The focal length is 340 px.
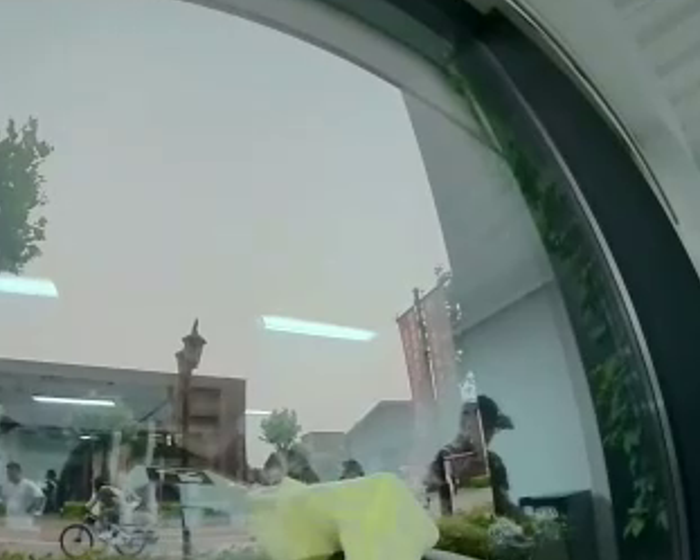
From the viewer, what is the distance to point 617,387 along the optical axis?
1.453 ft

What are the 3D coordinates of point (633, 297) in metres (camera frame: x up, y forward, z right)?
(0.001, 0.468, 0.462)

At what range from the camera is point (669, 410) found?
0.359 m

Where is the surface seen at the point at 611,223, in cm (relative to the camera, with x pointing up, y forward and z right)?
(13.1, 54.4, 46.3)

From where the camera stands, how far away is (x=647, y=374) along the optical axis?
0.408 metres

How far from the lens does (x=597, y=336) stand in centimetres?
50.6

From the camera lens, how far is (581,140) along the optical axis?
646mm

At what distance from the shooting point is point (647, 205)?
1.629 ft

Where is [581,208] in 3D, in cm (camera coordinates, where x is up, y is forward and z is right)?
(16.4, 60.3, 43.9)

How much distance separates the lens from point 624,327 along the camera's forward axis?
0.466 meters

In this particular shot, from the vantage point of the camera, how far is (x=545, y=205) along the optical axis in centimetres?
68.2

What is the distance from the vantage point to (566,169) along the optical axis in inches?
25.85
